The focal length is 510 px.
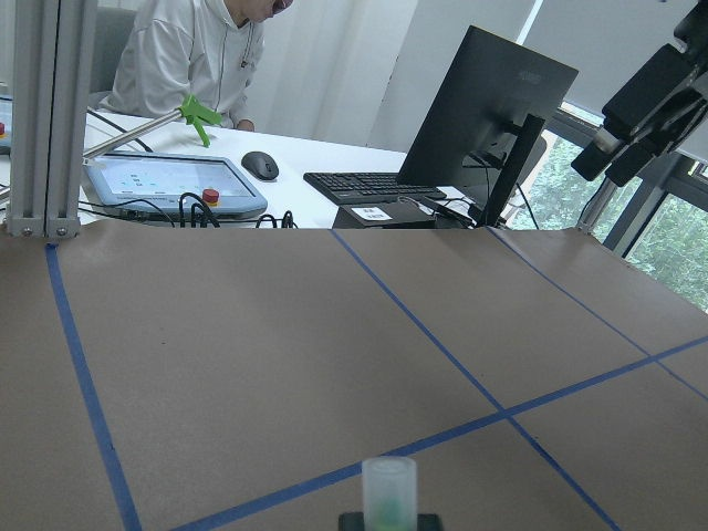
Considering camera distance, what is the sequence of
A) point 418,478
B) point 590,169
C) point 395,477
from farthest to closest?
point 418,478 > point 590,169 > point 395,477

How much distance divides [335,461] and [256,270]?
28.8 cm

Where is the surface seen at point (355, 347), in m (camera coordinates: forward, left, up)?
(0.586, -0.002, -0.092)

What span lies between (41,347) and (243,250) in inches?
11.37

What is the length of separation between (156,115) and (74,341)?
1197 mm

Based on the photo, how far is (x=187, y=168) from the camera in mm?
1023

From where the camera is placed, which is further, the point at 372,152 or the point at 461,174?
the point at 372,152

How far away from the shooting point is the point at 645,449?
0.607 m

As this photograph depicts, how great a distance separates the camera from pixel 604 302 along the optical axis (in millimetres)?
956

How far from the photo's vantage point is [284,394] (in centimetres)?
48.8

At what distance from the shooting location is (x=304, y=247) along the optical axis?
0.751 meters

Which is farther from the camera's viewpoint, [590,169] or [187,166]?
[187,166]

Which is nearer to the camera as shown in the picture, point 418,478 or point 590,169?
point 590,169

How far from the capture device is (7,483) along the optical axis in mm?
336

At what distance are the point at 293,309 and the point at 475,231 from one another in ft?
1.820

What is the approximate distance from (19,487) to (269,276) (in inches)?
14.25

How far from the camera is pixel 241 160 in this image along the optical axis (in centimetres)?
121.0

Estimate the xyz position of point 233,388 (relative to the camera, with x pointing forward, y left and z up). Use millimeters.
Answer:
(473, 111, -112)

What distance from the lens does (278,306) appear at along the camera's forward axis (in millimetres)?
602

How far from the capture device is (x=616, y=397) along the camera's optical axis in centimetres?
68.7

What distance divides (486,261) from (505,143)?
39.4cm

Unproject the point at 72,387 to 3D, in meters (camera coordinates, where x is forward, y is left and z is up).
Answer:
(0.416, 0.229, -0.098)

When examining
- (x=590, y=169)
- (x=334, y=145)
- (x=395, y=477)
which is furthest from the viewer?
(x=334, y=145)
